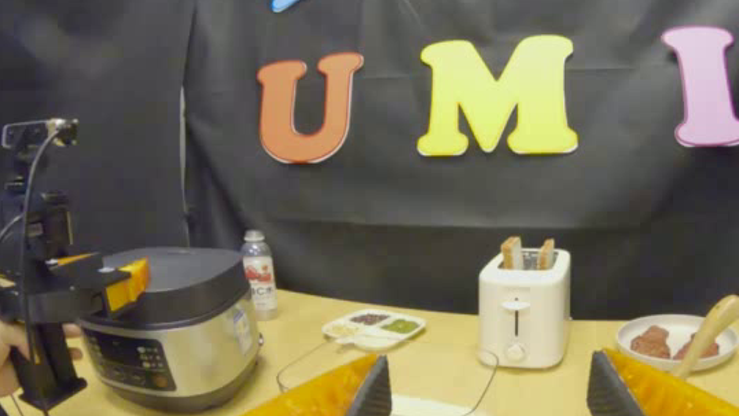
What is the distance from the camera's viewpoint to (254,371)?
632mm

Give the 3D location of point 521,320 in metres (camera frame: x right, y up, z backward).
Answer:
(0.215, -0.191, -0.600)

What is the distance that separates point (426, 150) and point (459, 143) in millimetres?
74

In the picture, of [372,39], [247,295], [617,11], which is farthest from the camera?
[372,39]

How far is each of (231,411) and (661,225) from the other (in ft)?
2.850

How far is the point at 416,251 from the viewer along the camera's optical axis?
0.970 meters

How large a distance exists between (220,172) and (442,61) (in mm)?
641

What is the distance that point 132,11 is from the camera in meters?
1.047

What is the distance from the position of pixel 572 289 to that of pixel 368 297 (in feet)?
1.511

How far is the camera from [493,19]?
2.926 ft

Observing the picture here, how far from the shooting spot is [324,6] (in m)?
1.049

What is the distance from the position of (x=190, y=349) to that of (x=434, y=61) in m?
0.802

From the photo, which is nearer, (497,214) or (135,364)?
(135,364)

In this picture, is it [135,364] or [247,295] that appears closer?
[135,364]

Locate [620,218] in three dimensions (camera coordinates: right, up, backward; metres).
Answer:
(0.512, -0.031, -0.804)

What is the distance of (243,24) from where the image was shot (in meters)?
1.114

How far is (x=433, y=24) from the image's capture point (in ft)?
3.091

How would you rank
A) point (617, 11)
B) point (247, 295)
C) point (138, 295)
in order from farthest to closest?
point (617, 11)
point (247, 295)
point (138, 295)

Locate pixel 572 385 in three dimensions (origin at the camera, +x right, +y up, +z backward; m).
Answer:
(0.274, -0.297, -0.540)

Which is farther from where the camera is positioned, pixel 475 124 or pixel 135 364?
pixel 475 124

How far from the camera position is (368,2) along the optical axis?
100.4cm

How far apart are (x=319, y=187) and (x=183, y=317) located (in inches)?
23.28

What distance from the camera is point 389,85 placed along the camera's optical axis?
0.968 meters
